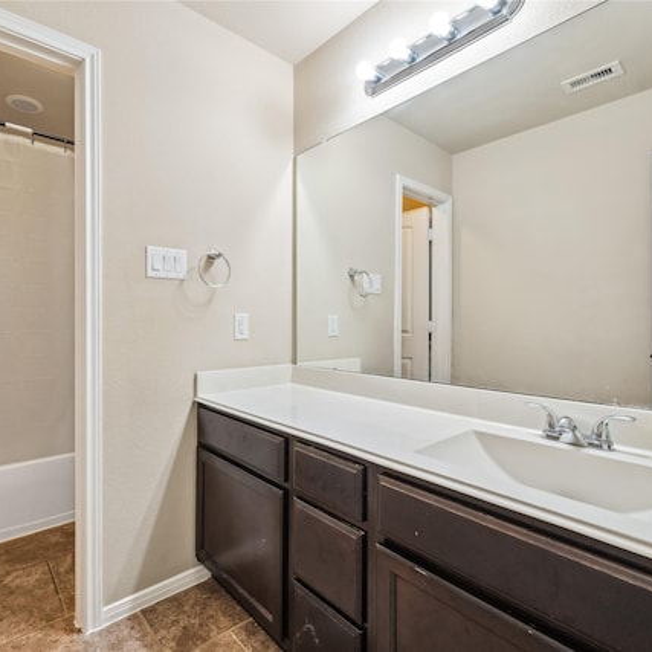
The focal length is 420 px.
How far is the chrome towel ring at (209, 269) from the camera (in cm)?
179.2
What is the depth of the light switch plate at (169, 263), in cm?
167.7
